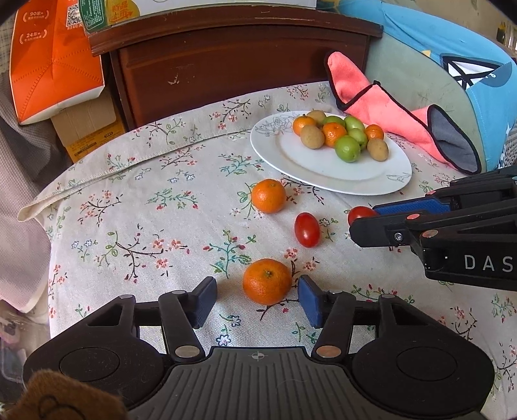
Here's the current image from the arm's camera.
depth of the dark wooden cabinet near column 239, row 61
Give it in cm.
28.4
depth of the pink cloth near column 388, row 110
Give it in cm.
34.3
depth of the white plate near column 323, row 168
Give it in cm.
25.1
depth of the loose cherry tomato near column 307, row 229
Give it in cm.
18.2
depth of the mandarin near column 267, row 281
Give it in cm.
14.5
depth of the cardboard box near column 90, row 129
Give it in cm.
33.6
